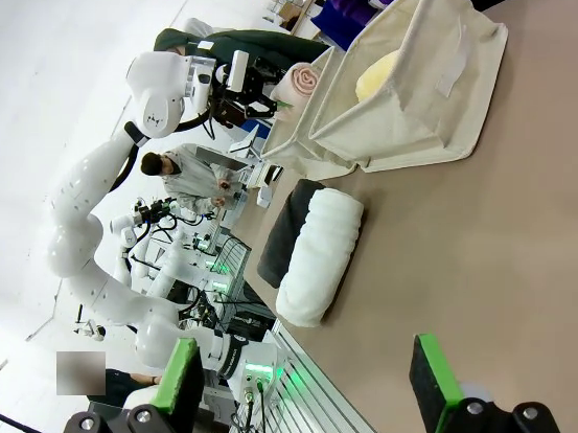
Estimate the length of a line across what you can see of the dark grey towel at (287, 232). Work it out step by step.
Physical span ≈ 21.0 cm
Endpoints: (266, 280), (310, 181)
Apparent span = √((310 - 266)² + (280 - 181)²) = 108 px
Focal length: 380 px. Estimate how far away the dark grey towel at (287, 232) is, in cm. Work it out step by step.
Depth = focal length × physical span / apparent span = 380 × 21.0 / 108 = 73.9 cm
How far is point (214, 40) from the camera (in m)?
1.79
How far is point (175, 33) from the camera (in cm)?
185.8
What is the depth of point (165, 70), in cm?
64.4
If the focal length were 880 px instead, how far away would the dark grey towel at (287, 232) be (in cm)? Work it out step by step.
Depth = focal length × physical span / apparent span = 880 × 21.0 / 108 = 171.1 cm
